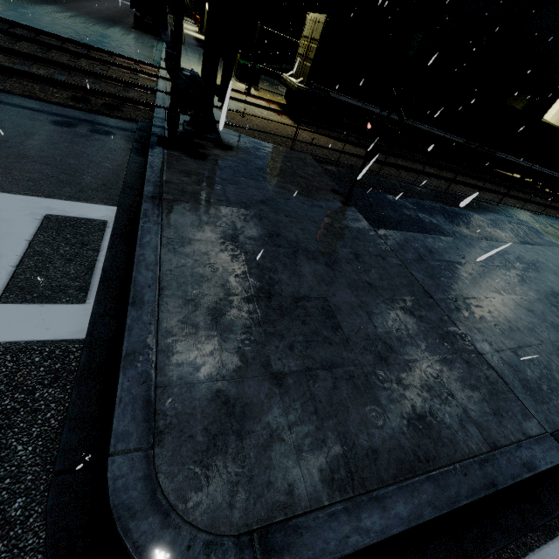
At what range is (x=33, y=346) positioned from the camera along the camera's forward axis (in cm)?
292

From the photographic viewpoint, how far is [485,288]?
260 inches

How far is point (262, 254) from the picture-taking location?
16.0ft

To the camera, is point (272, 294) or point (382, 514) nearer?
point (382, 514)

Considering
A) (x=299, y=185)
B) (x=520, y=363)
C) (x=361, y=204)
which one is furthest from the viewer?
(x=361, y=204)

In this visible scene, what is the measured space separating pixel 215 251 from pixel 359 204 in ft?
20.4

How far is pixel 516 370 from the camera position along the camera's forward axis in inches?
184

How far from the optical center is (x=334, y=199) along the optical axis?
25.8ft

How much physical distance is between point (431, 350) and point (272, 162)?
6.84 metres

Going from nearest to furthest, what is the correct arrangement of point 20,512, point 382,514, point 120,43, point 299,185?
point 20,512, point 382,514, point 299,185, point 120,43

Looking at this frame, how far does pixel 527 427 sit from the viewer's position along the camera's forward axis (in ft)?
12.6

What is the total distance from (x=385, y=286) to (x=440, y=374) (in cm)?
181

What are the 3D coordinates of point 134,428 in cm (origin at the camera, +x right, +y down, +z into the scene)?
(-125, 128, 241)

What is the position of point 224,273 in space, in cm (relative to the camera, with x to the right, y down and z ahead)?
(-84, -9, 423)

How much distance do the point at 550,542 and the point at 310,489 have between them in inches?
115

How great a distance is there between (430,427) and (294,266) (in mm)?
2969

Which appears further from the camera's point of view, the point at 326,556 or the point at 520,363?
the point at 520,363

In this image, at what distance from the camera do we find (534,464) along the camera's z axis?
339 cm

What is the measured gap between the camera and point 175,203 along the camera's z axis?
524 cm

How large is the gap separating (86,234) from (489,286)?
8501 mm

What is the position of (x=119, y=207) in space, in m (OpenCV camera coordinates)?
(-2.84, -1.27, 4.95)

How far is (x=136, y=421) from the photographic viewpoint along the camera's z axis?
8.04 ft

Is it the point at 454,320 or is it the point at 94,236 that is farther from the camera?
the point at 454,320
